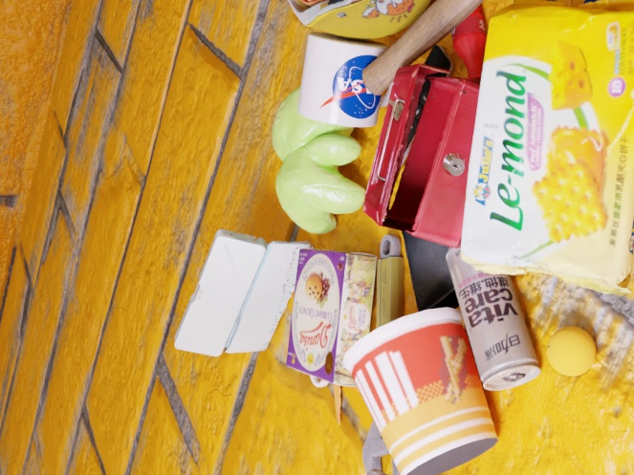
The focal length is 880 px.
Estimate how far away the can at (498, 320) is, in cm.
80.5
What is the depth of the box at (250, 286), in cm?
115.4
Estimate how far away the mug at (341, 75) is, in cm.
99.8
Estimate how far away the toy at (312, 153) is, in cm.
109.0
